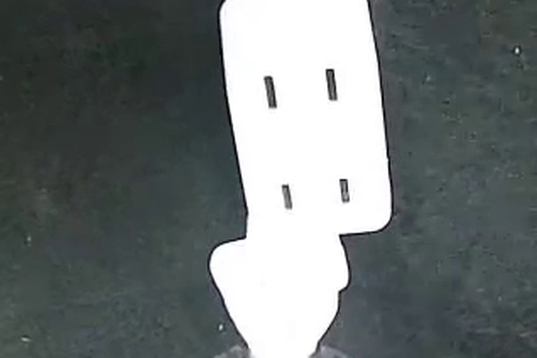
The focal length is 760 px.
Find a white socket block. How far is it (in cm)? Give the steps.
Location: (303, 85)
Edges: (228, 96), (379, 81)
Apparent size = √((379 - 228)² + (96 - 81)²) = 152 px
True size ≈ 2.8 cm
Distance from the camera = focal length · true size / apparent size = 760 · 2.8 / 152 = 14.0 cm
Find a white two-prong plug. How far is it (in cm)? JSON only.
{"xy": [282, 296], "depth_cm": 13.8}
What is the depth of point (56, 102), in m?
0.17
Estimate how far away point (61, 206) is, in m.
0.18
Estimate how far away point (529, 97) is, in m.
0.17
